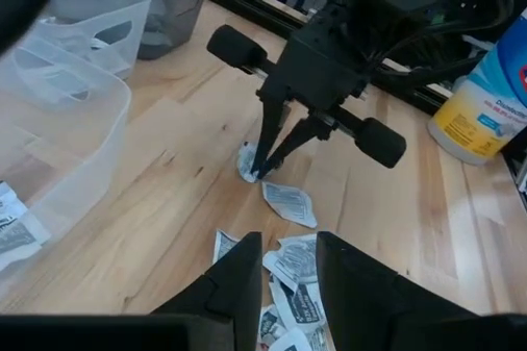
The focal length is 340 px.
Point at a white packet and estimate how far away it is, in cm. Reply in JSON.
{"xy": [290, 201], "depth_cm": 31.3}
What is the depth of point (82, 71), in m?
0.220
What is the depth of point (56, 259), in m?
0.206
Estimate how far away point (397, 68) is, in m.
0.629
